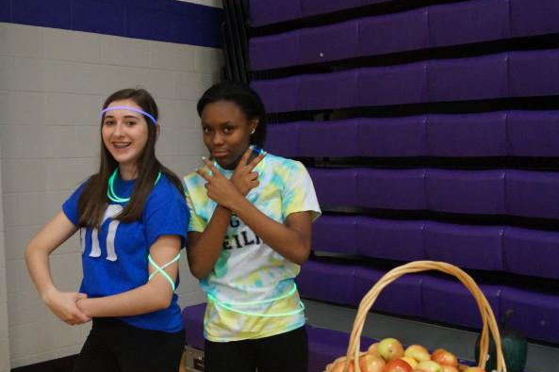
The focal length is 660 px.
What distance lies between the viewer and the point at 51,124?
4.13 meters

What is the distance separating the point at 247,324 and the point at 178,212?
0.36 metres

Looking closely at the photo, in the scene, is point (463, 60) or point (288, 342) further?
point (463, 60)

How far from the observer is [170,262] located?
5.80 ft

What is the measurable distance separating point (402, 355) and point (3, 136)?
310 centimetres

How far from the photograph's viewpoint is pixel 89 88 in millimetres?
4335

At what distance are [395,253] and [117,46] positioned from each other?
2.32 metres

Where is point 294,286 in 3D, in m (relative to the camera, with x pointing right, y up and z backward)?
(0.04, -0.29, -1.89)

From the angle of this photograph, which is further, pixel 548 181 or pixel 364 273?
pixel 364 273

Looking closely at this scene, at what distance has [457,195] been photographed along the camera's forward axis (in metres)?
3.56

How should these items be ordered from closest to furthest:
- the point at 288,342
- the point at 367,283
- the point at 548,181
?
the point at 288,342 → the point at 548,181 → the point at 367,283

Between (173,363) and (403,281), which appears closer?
(173,363)

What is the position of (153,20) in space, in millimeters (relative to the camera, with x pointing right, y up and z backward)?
(-898, 1175, -4704)

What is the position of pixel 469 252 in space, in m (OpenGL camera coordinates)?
(0.99, -0.35, -3.48)

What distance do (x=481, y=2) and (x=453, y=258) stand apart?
134cm

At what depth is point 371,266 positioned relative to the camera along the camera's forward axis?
4041mm

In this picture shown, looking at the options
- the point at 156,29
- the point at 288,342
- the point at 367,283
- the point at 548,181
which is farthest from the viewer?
the point at 156,29

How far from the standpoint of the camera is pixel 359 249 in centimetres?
396

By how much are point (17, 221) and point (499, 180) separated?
2.77 meters

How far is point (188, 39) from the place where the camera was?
4943 millimetres

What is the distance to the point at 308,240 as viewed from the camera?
5.92 feet

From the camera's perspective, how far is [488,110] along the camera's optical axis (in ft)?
12.5

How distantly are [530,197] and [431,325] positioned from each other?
87 centimetres
